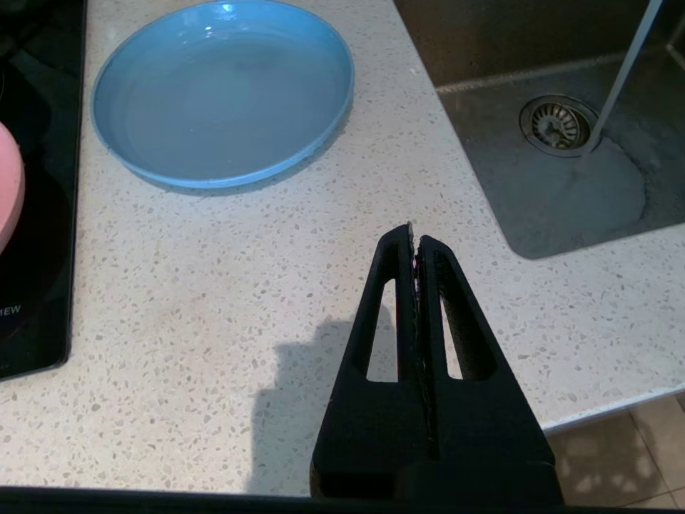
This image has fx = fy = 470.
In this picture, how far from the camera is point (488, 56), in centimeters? around 64.8 centimeters
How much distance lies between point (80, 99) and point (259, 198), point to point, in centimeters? around 18.6 centimeters
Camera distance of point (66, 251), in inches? around 12.8 inches
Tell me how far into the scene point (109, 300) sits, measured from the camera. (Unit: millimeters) around 315 millimeters
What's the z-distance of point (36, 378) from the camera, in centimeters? around 29.3 centimeters
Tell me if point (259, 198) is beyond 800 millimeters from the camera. no
